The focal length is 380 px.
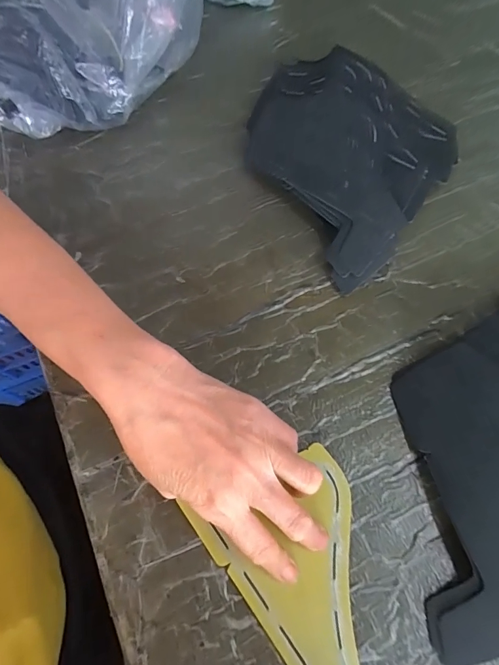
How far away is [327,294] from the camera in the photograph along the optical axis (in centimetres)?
33.2

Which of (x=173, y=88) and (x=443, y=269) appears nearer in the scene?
(x=443, y=269)

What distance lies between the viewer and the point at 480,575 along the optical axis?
23.1 centimetres

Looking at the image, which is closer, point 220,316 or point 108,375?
point 108,375

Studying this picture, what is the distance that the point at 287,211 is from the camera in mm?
368

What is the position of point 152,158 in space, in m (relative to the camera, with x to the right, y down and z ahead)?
(-0.100, -0.181, 0.395)

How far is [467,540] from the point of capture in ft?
0.792

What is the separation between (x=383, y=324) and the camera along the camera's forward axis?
31.9cm

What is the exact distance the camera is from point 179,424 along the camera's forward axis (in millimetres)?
205

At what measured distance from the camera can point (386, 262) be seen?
1.084ft

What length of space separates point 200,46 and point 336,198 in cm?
30.9

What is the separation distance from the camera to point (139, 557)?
24.6 cm

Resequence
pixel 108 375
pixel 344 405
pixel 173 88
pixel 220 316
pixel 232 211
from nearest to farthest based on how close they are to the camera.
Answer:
pixel 108 375, pixel 344 405, pixel 220 316, pixel 232 211, pixel 173 88

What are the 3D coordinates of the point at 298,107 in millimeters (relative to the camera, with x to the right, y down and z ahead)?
(48, -220, 371)

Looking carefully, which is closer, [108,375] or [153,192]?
[108,375]

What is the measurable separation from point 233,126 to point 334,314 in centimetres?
24.8

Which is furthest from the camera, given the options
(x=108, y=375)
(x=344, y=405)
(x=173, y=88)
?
(x=173, y=88)

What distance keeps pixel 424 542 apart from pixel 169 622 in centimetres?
17.1

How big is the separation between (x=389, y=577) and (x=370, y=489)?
2.08 inches

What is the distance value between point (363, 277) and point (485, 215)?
150 mm

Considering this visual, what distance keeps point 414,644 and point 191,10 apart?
60.5 centimetres

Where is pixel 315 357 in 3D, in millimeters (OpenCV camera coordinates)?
(53, 20, 307)

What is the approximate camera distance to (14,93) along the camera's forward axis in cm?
38.6
